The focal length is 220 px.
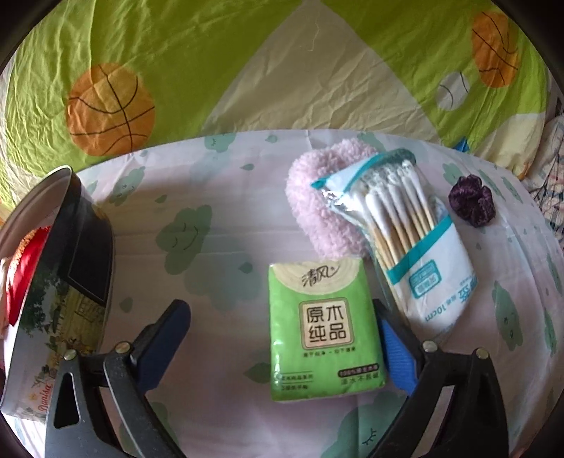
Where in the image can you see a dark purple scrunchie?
[472,200]

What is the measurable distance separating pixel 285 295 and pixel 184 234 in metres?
0.099

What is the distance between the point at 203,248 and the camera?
0.482 ft

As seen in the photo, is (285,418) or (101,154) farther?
(101,154)

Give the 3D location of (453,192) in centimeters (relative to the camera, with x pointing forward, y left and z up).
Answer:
(15.8, -17.9, 4.9)

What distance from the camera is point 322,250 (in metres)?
0.127

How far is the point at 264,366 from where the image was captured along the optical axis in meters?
0.100

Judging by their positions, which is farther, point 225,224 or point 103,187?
point 103,187

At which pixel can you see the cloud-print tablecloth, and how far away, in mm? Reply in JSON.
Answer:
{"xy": [211, 253], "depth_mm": 144}

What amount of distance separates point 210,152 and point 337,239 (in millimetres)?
186

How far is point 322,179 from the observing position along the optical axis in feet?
0.330

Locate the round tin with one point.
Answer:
[60, 303]

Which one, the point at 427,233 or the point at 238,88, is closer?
the point at 427,233

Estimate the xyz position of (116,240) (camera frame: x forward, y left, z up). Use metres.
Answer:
(0.157, 0.145, 0.000)

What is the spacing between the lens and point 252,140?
23.4 cm

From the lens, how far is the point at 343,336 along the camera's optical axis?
3.20 inches

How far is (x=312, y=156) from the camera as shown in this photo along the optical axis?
115 mm

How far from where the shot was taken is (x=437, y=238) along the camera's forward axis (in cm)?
8.1

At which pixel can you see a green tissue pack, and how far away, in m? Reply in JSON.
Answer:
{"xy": [326, 327], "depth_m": 0.085}
